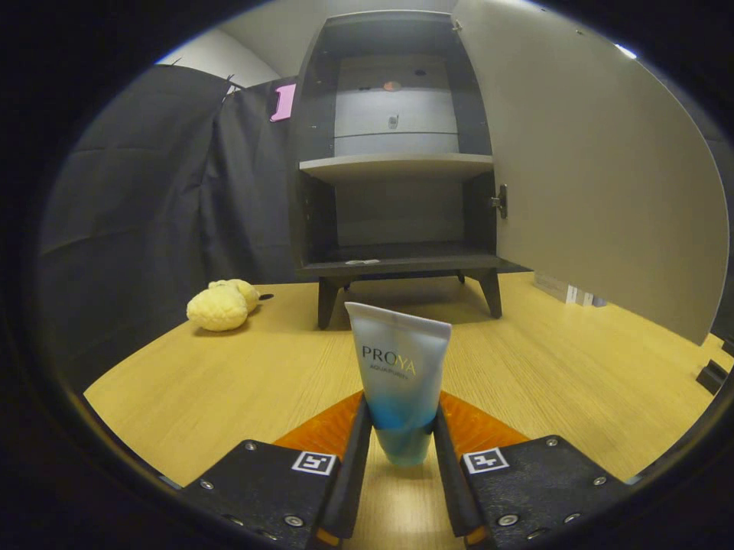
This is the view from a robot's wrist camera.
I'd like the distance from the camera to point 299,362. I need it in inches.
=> It's about 13in away.
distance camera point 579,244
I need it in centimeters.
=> About 18cm from the camera.
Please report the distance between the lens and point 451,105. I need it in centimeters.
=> Close to 55cm.
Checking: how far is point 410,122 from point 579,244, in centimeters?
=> Best guess: 62cm.
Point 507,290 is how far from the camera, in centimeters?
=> About 57cm from the camera.
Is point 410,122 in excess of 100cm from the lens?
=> no
